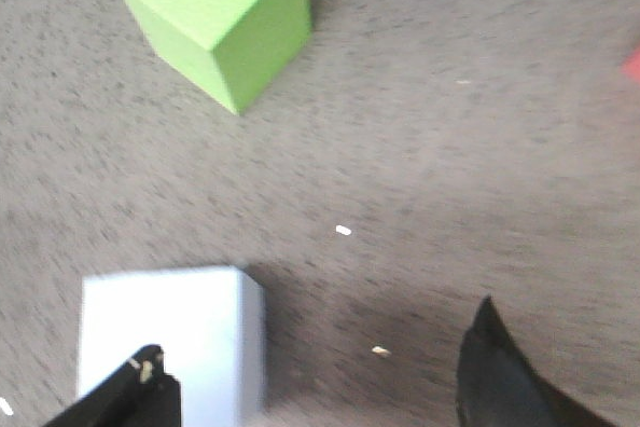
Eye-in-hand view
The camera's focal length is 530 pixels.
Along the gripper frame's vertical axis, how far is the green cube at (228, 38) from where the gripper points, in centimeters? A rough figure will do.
7 cm up
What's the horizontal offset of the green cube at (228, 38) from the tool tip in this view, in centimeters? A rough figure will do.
4 cm left
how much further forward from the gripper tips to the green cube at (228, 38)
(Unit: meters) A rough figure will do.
0.14 m
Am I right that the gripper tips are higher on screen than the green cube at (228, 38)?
no
